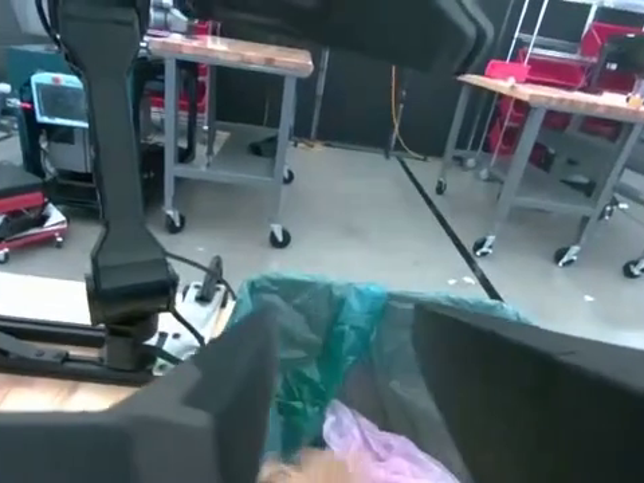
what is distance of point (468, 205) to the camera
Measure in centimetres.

367 centimeters.

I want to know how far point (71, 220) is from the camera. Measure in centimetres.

235 centimeters.

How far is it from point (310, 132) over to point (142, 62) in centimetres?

268 centimeters.

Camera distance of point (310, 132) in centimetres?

473 centimeters.

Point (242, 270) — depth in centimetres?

225 centimeters.

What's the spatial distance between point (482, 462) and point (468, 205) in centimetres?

380 centimeters.

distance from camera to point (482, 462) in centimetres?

7 centimeters.

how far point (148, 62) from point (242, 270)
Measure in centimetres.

121 centimeters.

